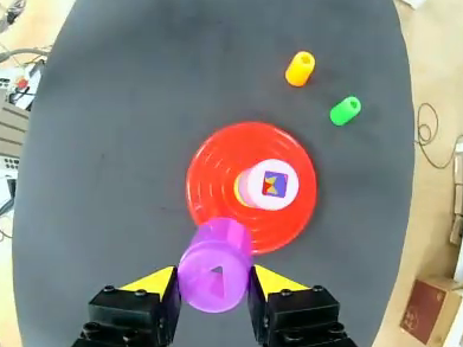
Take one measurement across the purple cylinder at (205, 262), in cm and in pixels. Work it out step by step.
Real size ≈ 3.1 cm
Endpoints: (182, 257), (248, 272)
Size in the image = √((248 - 182)² + (272 - 257)²) = 68 px
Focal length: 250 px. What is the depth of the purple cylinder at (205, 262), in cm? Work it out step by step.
Depth = focal length × real size / size in the image = 250 × 3.1 / 68 = 11.4 cm
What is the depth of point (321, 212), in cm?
32.6
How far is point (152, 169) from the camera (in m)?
0.340
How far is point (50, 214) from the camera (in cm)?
34.7
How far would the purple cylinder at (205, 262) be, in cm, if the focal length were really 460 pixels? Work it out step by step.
Depth = focal length × real size / size in the image = 460 × 3.1 / 68 = 21.0 cm
